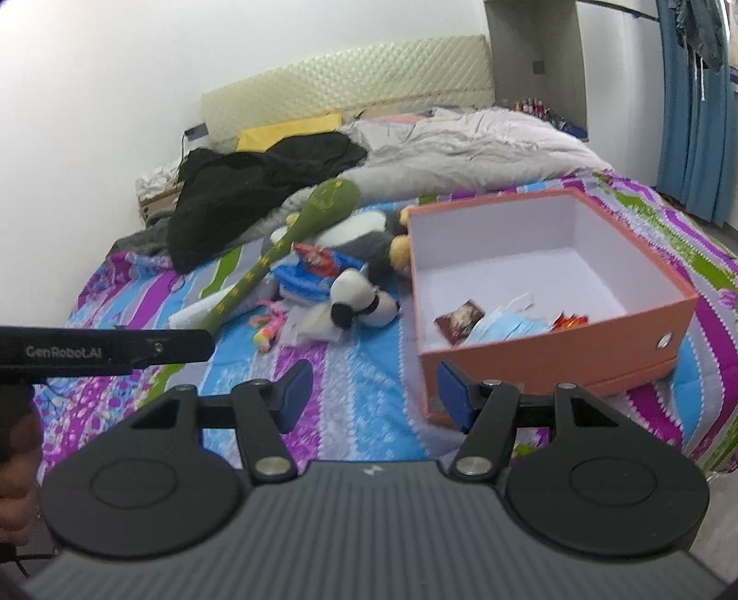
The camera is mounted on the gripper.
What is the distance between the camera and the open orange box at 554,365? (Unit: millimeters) 276
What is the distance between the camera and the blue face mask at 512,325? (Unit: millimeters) 422
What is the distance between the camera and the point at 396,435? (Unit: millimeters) 329
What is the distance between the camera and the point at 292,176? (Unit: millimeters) 840
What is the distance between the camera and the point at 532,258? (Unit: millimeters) 557
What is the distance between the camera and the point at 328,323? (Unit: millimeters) 458
